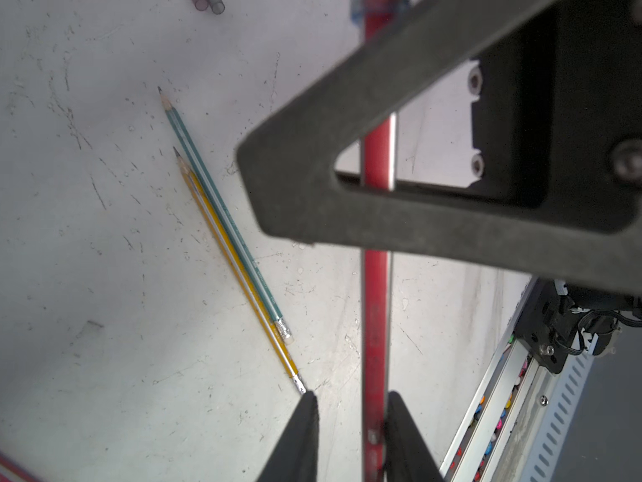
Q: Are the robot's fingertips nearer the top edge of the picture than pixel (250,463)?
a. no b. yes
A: b.
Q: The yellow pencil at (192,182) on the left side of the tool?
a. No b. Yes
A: b.
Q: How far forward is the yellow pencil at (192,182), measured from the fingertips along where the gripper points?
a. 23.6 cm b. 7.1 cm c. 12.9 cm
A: c.
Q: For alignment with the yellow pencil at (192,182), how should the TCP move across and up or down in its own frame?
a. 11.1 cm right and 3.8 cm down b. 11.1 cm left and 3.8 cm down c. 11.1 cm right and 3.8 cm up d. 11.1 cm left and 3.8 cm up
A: d.
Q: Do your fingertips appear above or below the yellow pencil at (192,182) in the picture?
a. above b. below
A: b.
